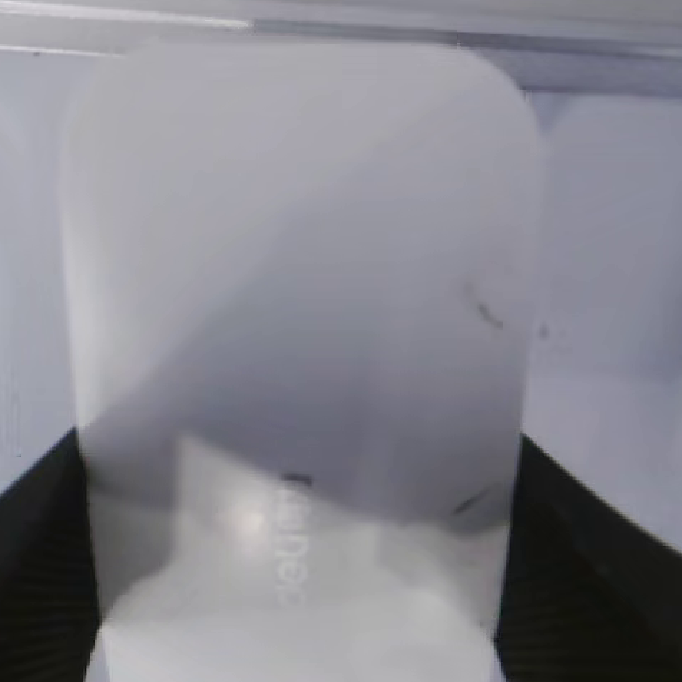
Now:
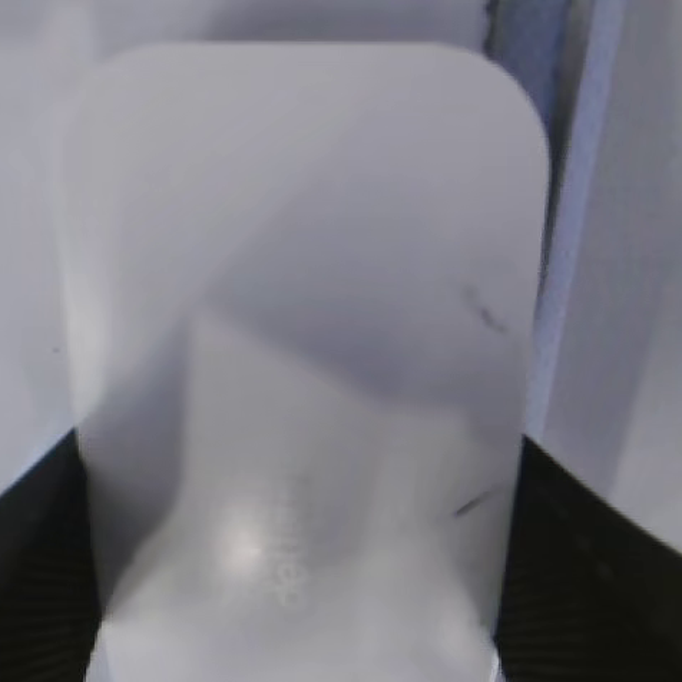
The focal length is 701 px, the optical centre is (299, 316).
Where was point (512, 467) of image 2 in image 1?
on the gripper
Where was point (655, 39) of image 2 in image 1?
out of view
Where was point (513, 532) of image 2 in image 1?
on the gripper
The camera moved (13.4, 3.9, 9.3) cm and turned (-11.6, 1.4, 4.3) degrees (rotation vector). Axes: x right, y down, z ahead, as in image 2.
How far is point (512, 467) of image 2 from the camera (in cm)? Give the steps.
In image 1: it moves with the camera, so can't triangulate
Depth by eye ≈ 9.5 cm
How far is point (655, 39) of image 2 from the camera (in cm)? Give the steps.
In image 1: out of view, so can't triangulate
Depth by eye ≈ 10.3 cm
